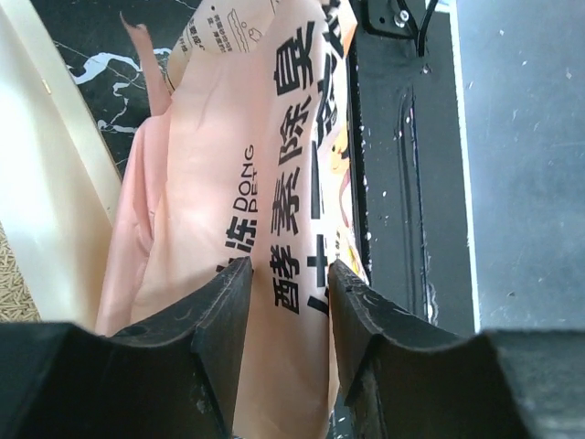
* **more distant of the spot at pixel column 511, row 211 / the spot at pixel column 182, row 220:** spot at pixel column 511, row 211
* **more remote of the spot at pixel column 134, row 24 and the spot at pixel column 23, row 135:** spot at pixel column 134, row 24
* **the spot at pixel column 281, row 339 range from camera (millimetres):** 137
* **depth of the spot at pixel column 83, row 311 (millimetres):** 117
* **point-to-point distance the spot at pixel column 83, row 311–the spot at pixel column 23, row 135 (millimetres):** 67
